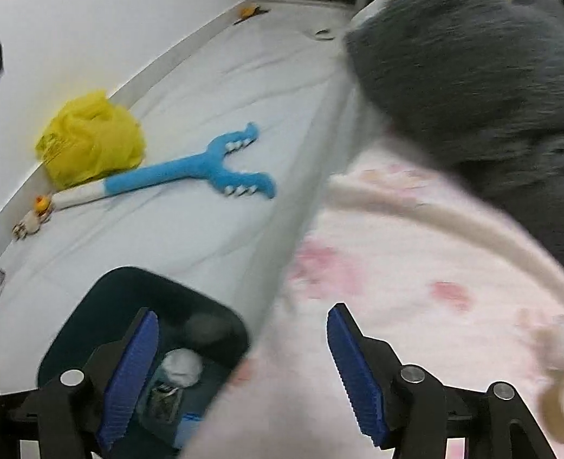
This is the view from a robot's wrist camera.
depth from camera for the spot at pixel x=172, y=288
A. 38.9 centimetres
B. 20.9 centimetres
A
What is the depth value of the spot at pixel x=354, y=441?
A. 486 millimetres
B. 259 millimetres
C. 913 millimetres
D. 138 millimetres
D
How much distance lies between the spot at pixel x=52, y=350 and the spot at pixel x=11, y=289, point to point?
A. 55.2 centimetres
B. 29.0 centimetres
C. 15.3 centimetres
A
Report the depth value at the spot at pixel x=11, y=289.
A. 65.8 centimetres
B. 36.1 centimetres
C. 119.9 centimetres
A
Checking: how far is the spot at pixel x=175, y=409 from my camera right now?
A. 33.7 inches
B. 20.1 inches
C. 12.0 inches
B
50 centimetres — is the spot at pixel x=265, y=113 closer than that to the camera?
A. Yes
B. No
B
